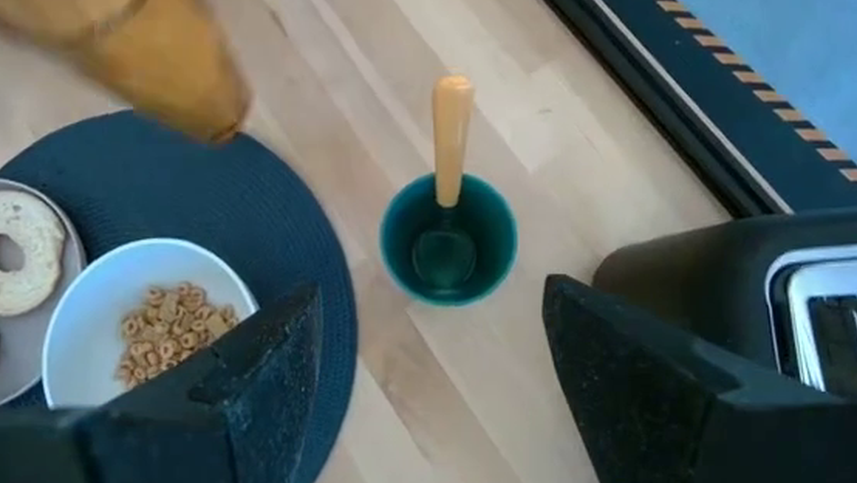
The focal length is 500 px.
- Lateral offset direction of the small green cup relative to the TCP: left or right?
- The answer is right.
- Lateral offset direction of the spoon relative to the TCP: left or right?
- The answer is right.
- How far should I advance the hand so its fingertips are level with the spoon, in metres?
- 0.246 m more.
